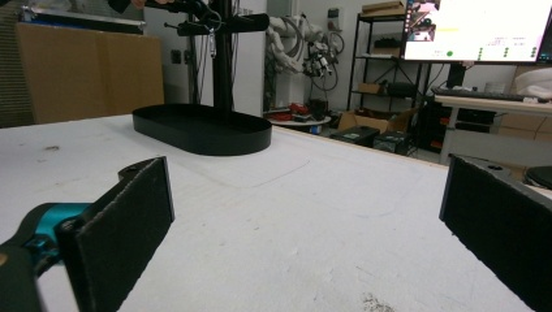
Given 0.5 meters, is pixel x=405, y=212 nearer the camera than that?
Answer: yes
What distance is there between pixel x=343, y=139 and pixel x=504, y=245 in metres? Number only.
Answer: 1.64
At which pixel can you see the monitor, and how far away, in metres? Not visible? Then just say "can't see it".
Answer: x=477, y=29, 1.39 meters
